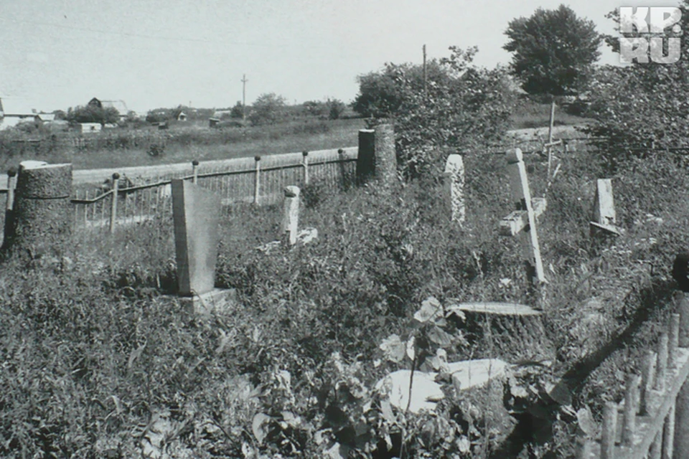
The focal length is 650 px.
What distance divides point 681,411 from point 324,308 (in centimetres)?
250

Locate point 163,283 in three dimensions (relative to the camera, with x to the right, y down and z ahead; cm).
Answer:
(-189, 57, 680)

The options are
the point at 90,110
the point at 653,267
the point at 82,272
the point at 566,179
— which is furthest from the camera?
the point at 90,110

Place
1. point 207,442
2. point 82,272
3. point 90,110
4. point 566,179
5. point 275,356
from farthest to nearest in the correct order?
point 90,110 → point 566,179 → point 82,272 → point 275,356 → point 207,442

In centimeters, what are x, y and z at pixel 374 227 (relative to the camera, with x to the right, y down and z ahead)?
(29, -2, 635)

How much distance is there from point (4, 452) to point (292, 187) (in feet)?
16.5

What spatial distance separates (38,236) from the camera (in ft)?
24.3

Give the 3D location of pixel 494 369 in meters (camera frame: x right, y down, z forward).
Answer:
(0.77, 0.72, 3.35)

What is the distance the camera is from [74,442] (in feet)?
10.7

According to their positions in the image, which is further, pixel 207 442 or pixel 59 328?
pixel 59 328

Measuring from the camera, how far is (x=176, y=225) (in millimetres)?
6277

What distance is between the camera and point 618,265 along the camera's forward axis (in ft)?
17.6

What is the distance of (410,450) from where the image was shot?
8.96 feet

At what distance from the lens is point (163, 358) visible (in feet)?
13.4

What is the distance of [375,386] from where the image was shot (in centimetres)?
282

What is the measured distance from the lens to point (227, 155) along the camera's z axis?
35.6 meters

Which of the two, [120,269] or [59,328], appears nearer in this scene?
[59,328]

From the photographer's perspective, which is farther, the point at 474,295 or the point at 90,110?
the point at 90,110

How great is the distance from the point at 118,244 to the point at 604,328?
718 centimetres

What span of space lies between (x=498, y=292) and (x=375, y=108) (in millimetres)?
12546

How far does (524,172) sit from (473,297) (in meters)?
1.33

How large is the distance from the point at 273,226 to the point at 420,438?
8062 millimetres

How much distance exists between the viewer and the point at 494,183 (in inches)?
401
